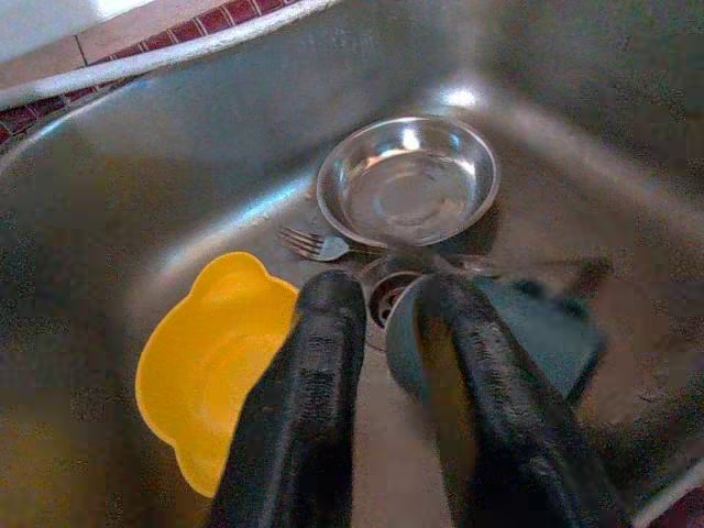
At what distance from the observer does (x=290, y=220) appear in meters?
0.365

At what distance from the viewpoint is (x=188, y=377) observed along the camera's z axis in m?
0.261

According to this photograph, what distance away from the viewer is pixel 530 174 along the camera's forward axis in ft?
1.157

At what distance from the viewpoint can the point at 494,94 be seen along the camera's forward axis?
380 millimetres

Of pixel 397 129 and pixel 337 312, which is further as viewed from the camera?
pixel 397 129

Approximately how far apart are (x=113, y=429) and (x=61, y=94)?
7.46 inches

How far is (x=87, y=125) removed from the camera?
0.865ft

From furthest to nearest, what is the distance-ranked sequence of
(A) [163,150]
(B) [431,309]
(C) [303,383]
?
(A) [163,150] → (B) [431,309] → (C) [303,383]

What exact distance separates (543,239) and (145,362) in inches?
10.76

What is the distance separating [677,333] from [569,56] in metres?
0.199

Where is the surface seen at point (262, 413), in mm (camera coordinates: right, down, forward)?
(-13, 21, 62)

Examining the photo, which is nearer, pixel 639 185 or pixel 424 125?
pixel 639 185

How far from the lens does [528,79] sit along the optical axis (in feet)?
1.156

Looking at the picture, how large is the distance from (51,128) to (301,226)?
17.7 centimetres

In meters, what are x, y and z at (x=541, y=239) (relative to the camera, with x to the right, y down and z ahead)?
(0.135, -0.017, 0.321)

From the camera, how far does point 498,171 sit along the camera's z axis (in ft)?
1.113

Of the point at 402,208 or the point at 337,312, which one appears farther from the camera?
the point at 402,208

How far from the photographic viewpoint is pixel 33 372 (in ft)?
0.676

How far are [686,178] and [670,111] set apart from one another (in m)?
0.047

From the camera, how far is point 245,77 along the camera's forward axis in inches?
11.63

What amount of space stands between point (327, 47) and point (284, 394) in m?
0.303

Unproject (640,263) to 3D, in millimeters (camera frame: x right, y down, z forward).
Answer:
(190, 0, 294)

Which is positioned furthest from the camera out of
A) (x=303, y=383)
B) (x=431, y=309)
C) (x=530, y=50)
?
(x=530, y=50)
